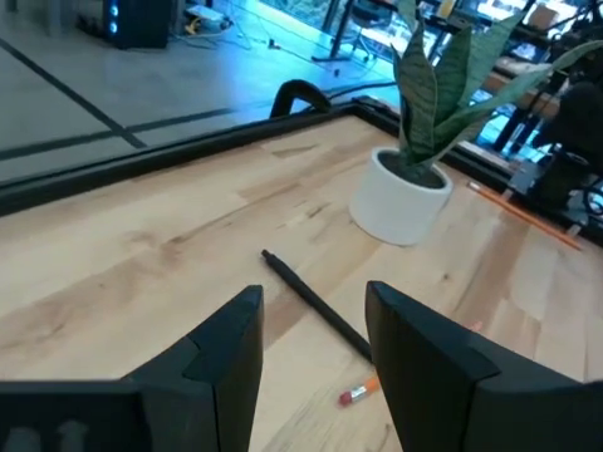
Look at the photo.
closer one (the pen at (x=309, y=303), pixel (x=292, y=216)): pen at (x=309, y=303)
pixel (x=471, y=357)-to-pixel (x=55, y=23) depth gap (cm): 292.5
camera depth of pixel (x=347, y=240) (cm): 44.9
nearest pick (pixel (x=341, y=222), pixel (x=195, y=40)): pixel (x=341, y=222)
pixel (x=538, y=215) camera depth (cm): 68.0
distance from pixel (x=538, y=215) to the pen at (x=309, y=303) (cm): 50.6
